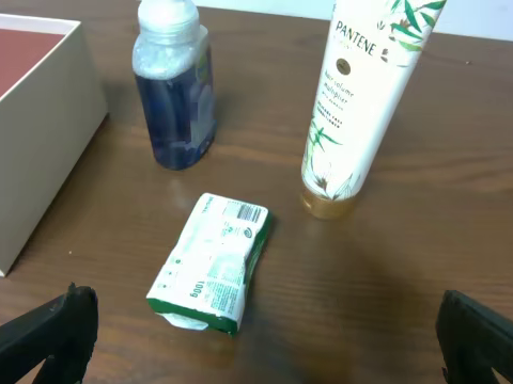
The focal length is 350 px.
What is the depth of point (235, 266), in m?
0.209
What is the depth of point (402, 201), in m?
0.295
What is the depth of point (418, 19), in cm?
15.6
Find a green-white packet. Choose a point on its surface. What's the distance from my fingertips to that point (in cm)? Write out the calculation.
Where the fingertips would meet: at (264, 317), depth ≈ 9.5 cm
Green-white packet: at (198, 291), depth ≈ 19.7 cm
Forward = object depth - fingertip depth = 19.7 - 9.5 = 10.2 cm
Right of the fingertips ≈ -3.8 cm
Down from the fingertips ≈ 2.3 cm
Straight-line distance = √(forward² + right² + down²) = √(10.2² + (-3.8)² + 2.3²) = 11.1 cm
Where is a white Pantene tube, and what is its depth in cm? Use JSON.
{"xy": [381, 28], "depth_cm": 16.5}
